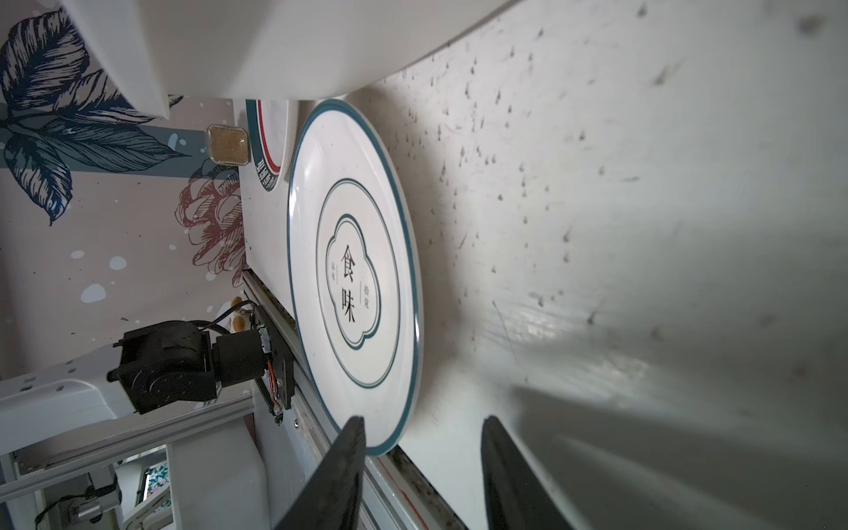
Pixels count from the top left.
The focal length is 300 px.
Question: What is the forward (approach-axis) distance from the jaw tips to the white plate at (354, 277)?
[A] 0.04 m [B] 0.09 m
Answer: B

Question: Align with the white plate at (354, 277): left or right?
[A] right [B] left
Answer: B

